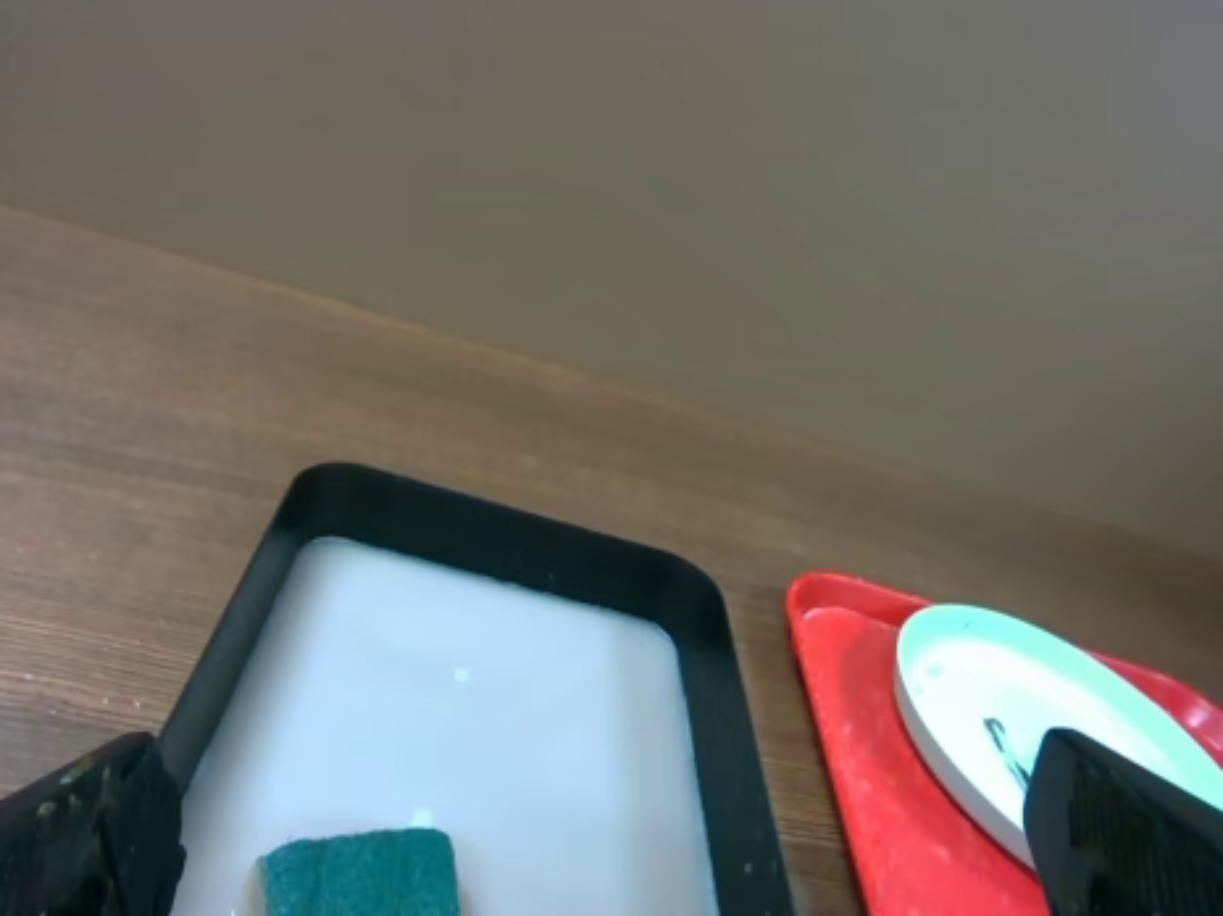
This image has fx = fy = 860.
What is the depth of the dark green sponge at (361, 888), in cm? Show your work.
Physical span: about 4.7 cm
Endpoints: (264, 888), (456, 888)
Span in pixels = 456 - 264 = 192 px
Distance from the camera = focal length * physical span / span in pixels = 860 * 4.7 / 192 = 21.1 cm
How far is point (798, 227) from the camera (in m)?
0.58
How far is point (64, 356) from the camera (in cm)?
42.0
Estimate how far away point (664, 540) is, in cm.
46.8
